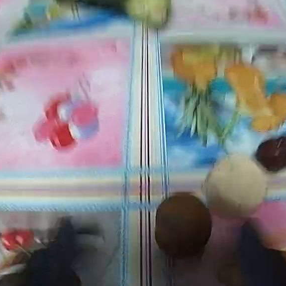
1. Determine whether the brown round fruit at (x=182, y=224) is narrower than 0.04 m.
Yes
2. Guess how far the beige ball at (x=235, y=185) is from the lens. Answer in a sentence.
That's 0.127 m.
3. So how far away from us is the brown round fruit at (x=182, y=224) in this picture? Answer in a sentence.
The brown round fruit at (x=182, y=224) sits about 0.111 m away.
